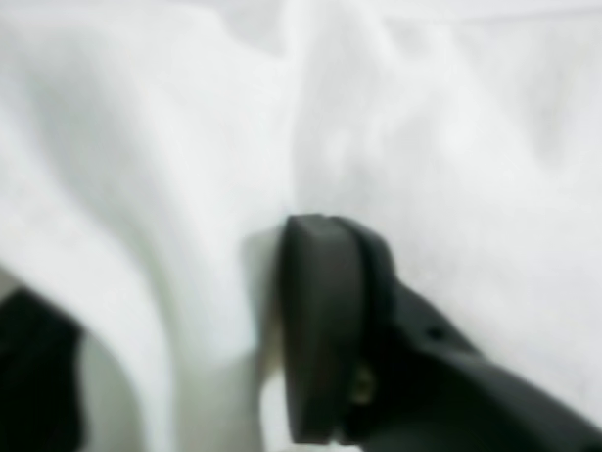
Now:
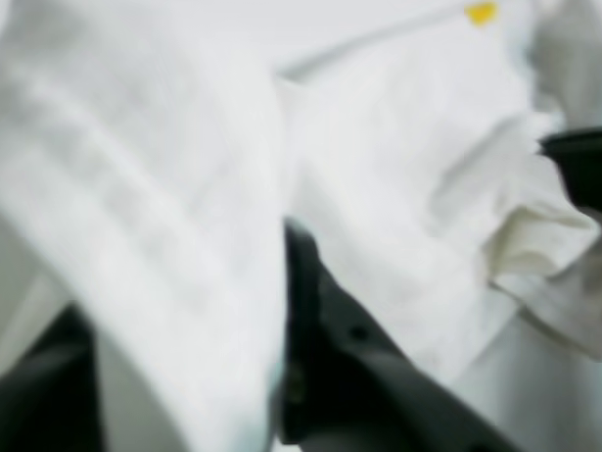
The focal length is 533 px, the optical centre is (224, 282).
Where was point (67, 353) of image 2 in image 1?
on the gripper
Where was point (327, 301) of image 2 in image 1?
on the gripper
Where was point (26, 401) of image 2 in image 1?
on the gripper
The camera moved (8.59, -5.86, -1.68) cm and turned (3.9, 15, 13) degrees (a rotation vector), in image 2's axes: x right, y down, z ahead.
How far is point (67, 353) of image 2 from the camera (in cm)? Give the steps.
Match in image 1: it moves with the camera, so can't triangulate
Depth ≈ 8.4 cm
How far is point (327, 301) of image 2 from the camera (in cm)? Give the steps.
Match in image 1: it moves with the camera, so can't triangulate
Depth ≈ 9.6 cm
